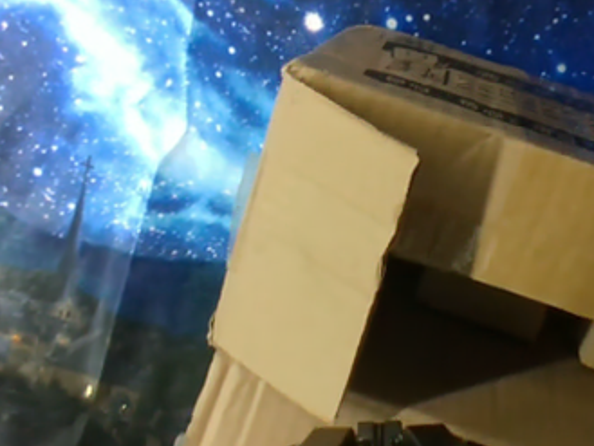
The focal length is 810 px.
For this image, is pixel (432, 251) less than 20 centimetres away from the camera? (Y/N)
N
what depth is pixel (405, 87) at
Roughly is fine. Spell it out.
twenty-seven centimetres
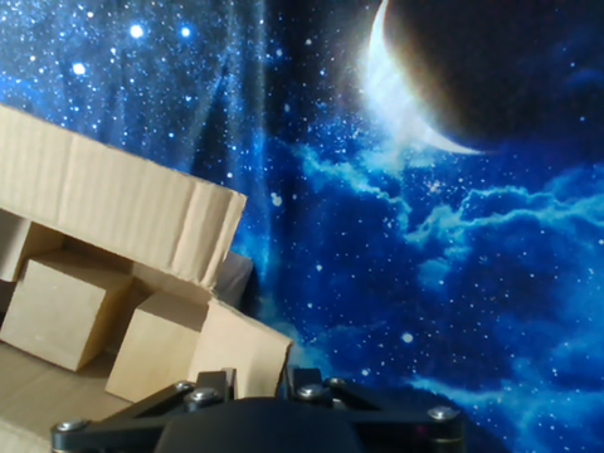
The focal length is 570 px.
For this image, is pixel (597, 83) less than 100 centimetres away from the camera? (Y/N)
Y
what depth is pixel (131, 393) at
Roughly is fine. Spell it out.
thirty-six centimetres
